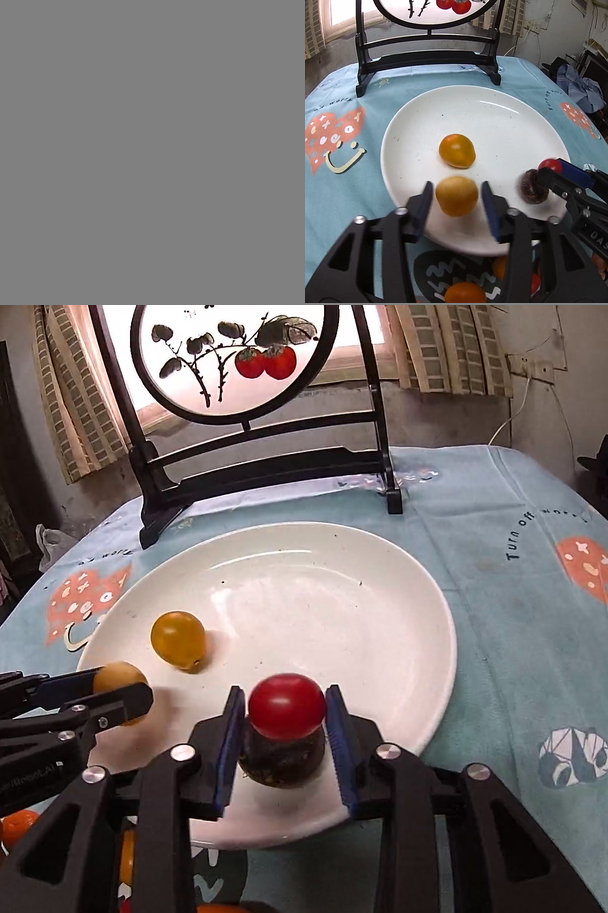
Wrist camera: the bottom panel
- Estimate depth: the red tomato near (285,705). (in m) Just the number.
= 0.11
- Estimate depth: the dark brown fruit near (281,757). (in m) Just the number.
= 0.12
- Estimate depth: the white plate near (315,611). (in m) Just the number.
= 0.22
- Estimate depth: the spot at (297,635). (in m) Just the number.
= 0.21
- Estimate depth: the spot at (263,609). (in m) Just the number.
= 0.23
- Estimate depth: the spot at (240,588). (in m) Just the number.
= 0.26
